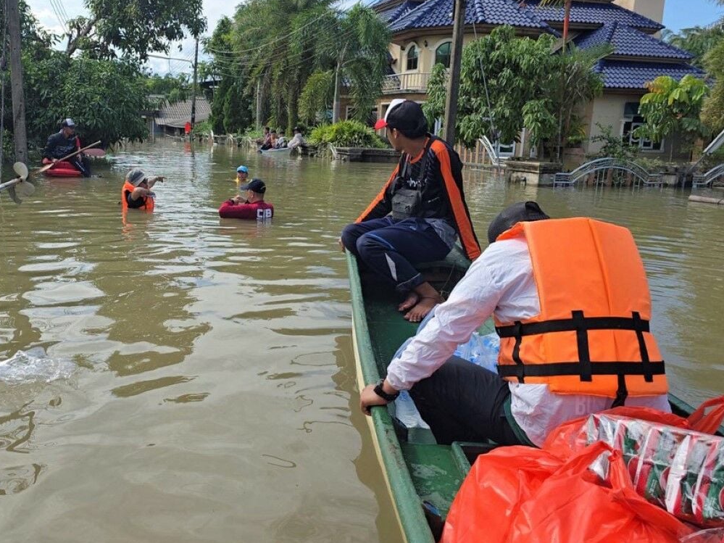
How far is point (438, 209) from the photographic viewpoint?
5.17 metres

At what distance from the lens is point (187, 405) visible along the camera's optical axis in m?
4.20

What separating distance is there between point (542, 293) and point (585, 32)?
1277 inches

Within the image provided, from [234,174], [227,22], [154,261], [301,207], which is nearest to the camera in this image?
[154,261]

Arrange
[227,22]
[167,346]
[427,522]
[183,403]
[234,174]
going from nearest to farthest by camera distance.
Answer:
[427,522] < [183,403] < [167,346] < [234,174] < [227,22]

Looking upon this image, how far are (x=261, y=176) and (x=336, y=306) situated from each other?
13839 millimetres

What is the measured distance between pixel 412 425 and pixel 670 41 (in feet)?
188

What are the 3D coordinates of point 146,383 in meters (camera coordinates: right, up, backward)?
(-1.46, -0.76, -4.47)

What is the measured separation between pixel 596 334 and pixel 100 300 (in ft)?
16.4

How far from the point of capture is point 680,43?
50004 mm

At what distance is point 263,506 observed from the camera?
10.6 feet

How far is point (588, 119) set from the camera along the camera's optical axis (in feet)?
93.0

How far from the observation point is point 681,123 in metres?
24.0

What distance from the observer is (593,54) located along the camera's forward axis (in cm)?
2200

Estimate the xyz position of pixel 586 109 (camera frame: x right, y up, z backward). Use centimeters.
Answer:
(932, 675, -2819)

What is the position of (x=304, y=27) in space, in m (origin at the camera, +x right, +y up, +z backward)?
(-2.95, 12.55, -34.28)

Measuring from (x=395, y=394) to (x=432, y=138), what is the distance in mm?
2556

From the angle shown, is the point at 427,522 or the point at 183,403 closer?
the point at 427,522

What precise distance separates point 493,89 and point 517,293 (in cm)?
2122

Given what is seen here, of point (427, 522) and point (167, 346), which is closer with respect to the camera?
point (427, 522)

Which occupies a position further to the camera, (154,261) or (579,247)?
(154,261)

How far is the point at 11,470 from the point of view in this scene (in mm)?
3368

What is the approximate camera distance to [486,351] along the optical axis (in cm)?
386
